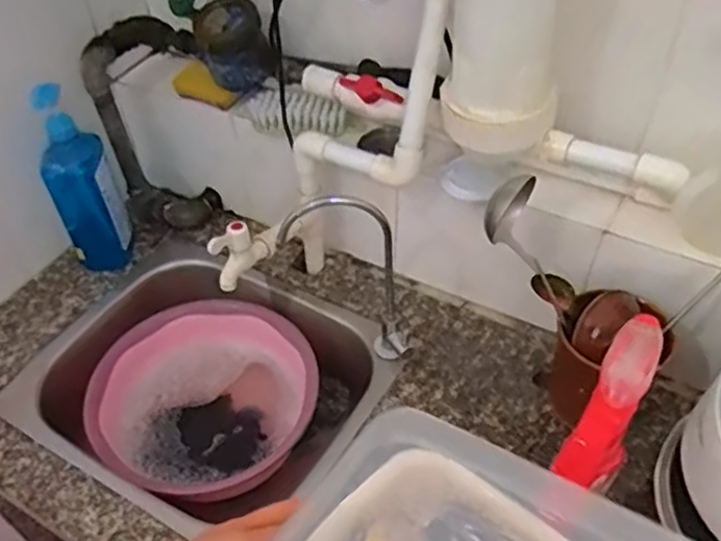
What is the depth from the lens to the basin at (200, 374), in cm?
93.7
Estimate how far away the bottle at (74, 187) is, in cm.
93.4
